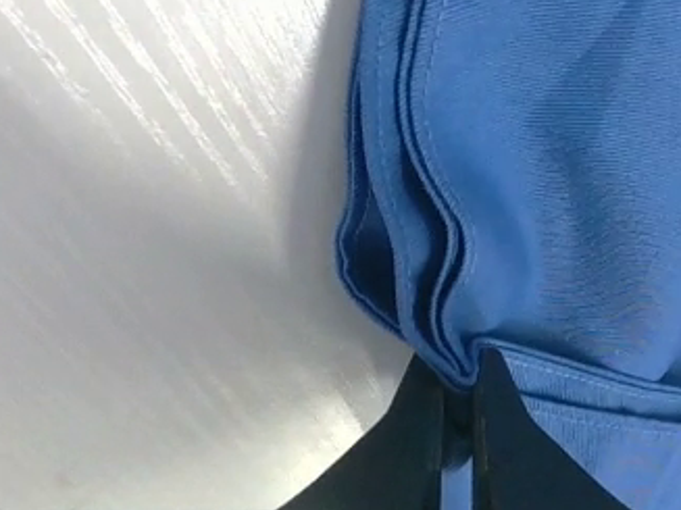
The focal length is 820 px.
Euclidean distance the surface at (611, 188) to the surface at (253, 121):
63 mm
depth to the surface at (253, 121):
117 mm
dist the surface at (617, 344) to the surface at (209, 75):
93 mm
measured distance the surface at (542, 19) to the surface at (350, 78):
31 mm
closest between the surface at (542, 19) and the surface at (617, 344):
the surface at (542, 19)
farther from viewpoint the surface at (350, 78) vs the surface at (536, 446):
the surface at (350, 78)
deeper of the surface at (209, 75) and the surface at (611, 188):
the surface at (611, 188)
